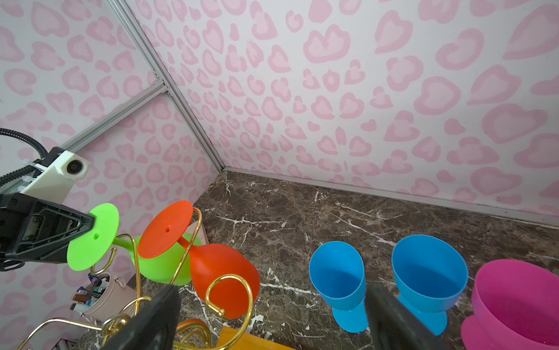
Query: What's the camera's distance to pixel (82, 101)? (Unit: mm) A rough figure will do. Leave out the unit.
Result: 604
Query: Next: pixel (39, 110) or pixel (162, 214), which is closer to the camera?
Result: pixel (162, 214)
Query: Check: pixel (352, 35) nearer than 200 millimeters to camera? True or false?
Result: False.
Query: Compute the depth of pixel (43, 186) in camera coordinates. (Unit: mm) A rough figure will do. Leave out the unit.
Result: 284
Query: distance from camera to pixel (384, 217)? (Unit: mm) A rough figure will do. Leave out the unit.
Result: 547
Query: Checking: how far is pixel (503, 14) from my camera right now? (Unit: mm) A rough figure will do. Leave out the unit.
Result: 311
Query: Give an estimate of the distance between pixel (352, 35) and pixel (384, 217). (Unit: mm) A rough figure will do. Leave out the unit.
Result: 392
Query: Pixel (39, 110) to pixel (82, 101), how far? (Unit: mm) A rough figure will do. Leave out the unit.
Result: 96
